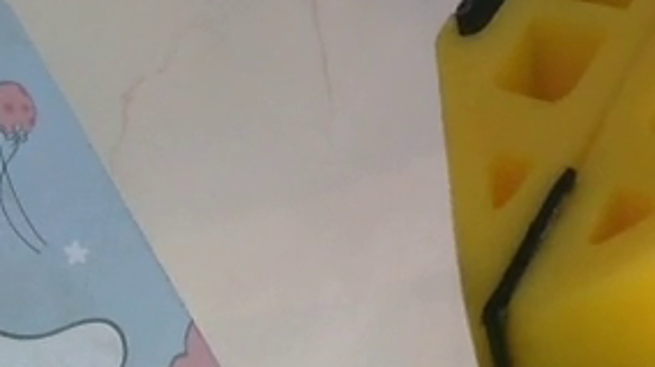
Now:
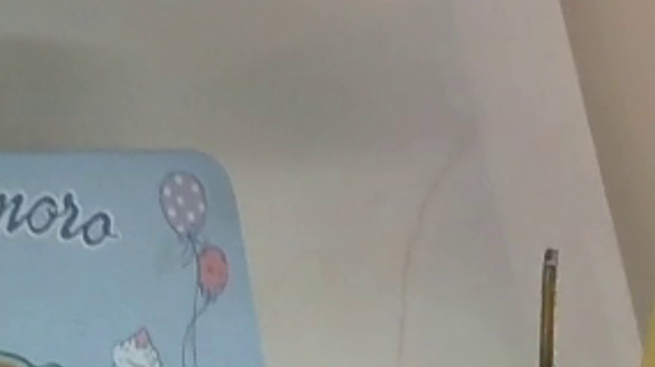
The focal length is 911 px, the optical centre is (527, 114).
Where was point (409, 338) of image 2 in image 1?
[338, 77]
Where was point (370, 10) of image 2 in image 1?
out of view
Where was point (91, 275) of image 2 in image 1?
out of view
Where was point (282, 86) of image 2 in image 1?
out of view
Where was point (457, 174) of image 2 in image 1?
out of view
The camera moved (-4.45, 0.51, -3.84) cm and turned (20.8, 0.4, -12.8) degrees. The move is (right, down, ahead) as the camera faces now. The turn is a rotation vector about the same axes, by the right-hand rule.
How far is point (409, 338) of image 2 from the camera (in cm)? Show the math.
In image 1: (338, 77)
Lens distortion: small
With the camera's turn undone = (338, 77) rotated by (-20.8, -0.4, 12.8) degrees = (298, 370)
Disparity in x = 298 - 409 = -111 px
Pixels from centre = 298 - 527 = -229 px
Depth = (focal length * move right - pixels from centre * move ahead) / disparity = (911 * (-4.45) - (-229) * (-3.84)) / (-111) = (-4053.95 - 879.36) / (-111) = -4933.31 / (-111) = 44.4 cm
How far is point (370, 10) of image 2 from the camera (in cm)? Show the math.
In image 1: out of view, so can't triangulate
Estimated depth: about 48.8 cm
